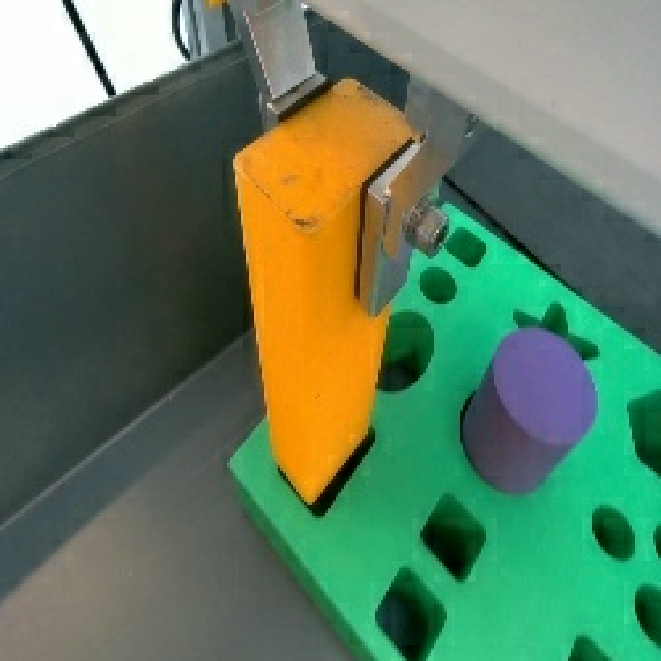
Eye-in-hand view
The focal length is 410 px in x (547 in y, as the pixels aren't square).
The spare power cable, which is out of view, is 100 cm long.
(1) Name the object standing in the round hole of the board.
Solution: The purple cylinder
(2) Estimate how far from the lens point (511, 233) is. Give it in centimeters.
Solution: I'd say 38.6 centimetres.
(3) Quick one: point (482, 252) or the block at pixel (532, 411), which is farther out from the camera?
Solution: Point (482, 252) is deeper.
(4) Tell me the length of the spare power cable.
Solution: The spare power cable is 100 cm long.
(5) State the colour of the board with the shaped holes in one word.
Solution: Green
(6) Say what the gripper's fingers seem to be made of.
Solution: Metal, with dark pads
